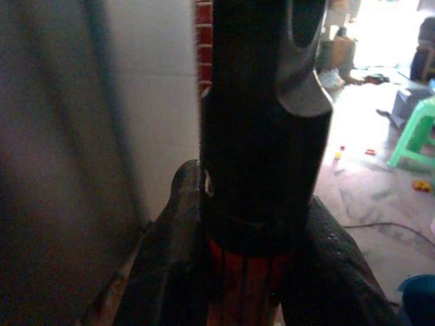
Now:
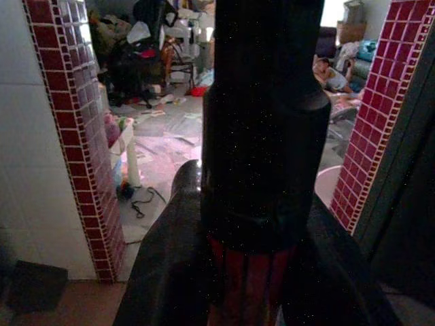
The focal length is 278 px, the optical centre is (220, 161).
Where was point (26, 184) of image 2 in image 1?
[168, 159]
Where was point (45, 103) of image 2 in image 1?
[195, 92]
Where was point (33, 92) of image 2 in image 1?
[187, 82]
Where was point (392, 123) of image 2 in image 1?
out of view
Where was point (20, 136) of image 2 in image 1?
[171, 119]
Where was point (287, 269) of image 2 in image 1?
on the gripper
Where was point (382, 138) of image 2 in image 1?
out of view
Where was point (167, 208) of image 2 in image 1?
on the gripper
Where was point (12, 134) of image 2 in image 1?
[166, 116]
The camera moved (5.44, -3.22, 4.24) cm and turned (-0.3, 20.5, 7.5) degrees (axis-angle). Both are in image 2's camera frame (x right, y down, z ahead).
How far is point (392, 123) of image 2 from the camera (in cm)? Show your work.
In image 1: out of view, so can't triangulate
Depth ≈ 80.0 cm
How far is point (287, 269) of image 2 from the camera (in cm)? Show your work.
In image 1: it moves with the camera, so can't triangulate
Depth ≈ 6.3 cm
